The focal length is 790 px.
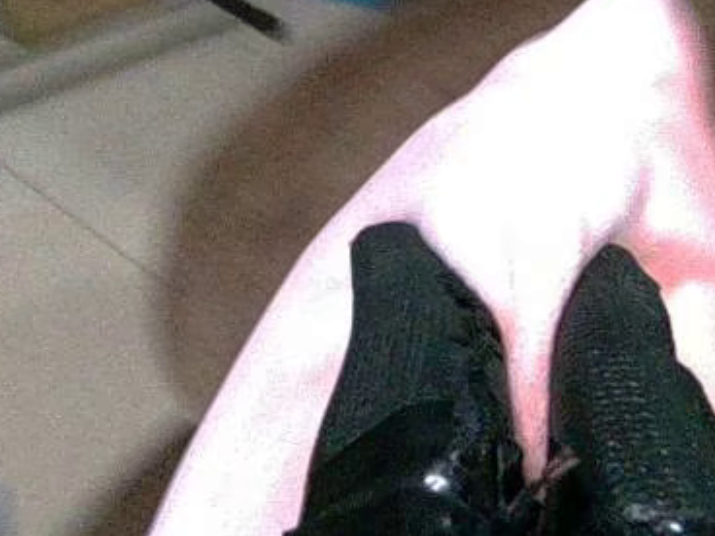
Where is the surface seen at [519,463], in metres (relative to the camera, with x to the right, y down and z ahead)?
(0.013, 0.016, 0.065)

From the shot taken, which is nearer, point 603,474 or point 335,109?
point 603,474

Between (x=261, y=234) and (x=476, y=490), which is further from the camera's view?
(x=261, y=234)

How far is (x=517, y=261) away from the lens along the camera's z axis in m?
0.075

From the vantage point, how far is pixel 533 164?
0.087 metres

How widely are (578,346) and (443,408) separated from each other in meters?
0.014

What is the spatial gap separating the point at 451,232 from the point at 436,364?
0.059ft

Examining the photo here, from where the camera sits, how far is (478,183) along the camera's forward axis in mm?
85

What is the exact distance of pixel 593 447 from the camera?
0.061m

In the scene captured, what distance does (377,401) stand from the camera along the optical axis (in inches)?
2.53

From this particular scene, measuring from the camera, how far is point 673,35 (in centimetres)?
15.2

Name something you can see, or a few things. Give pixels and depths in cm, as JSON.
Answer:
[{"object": "pink pillow", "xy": [593, 177], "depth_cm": 8.7}]

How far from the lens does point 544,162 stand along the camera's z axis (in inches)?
3.45

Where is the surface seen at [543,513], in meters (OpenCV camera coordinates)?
(0.015, 0.020, 0.064)

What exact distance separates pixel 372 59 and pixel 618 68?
1.058 feet

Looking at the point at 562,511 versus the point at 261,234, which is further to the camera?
the point at 261,234

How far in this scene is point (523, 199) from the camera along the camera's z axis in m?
0.081
